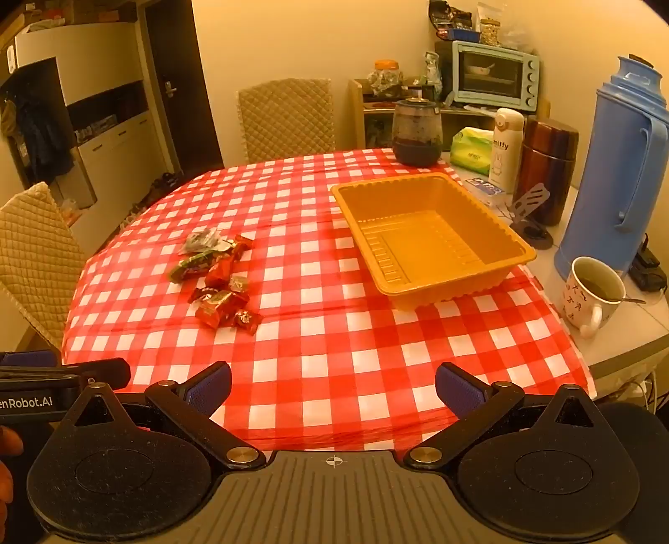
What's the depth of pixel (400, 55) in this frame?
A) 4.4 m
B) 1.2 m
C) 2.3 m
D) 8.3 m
B) 1.2 m
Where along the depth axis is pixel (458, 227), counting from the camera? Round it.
0.5 m.
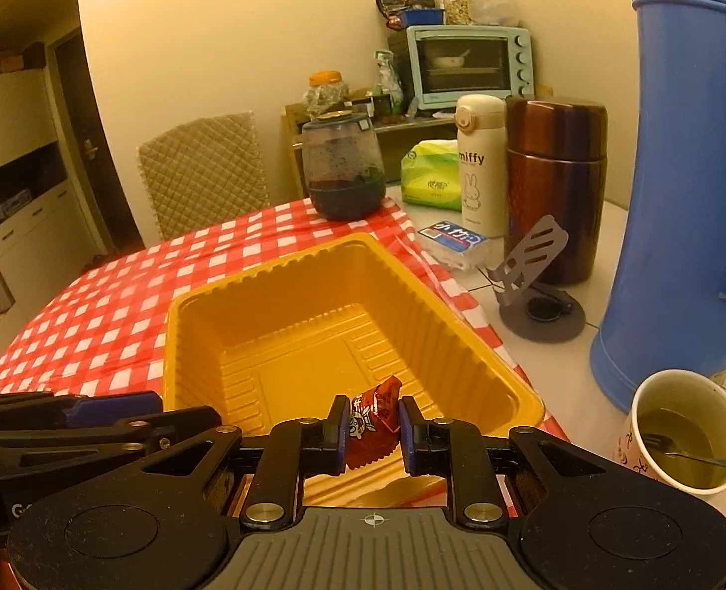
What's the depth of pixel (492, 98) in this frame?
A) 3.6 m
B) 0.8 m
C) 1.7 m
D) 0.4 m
D) 0.4 m
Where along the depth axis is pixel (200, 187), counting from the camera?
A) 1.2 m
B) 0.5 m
A) 1.2 m
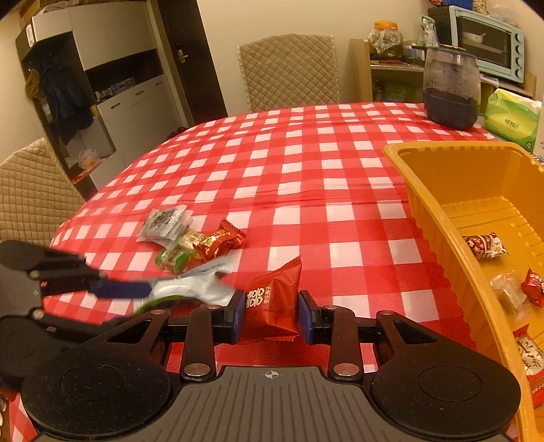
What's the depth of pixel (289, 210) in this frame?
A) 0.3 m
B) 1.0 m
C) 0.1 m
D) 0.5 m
A) 0.3 m
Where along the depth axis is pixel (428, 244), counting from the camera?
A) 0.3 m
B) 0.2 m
B) 0.2 m
